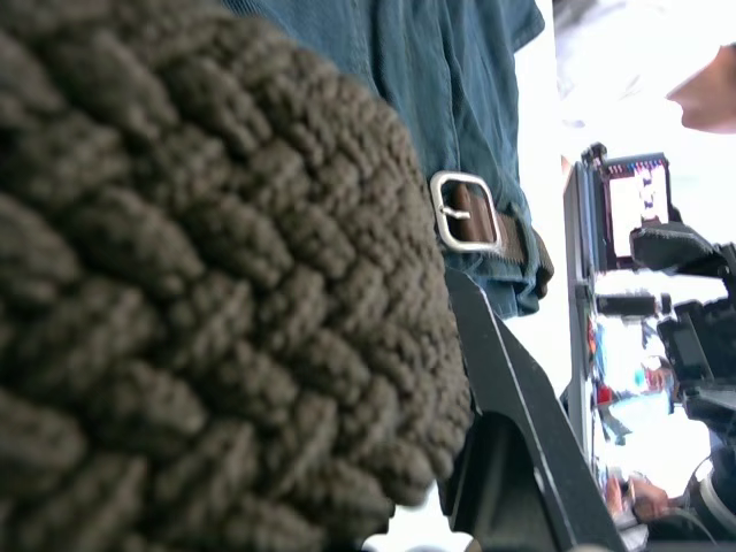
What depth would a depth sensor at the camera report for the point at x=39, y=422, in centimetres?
3.5cm
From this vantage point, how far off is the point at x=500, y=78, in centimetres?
40.7cm
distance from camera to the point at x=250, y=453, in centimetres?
4.4cm
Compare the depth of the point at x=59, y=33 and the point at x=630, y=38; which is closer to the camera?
the point at x=59, y=33
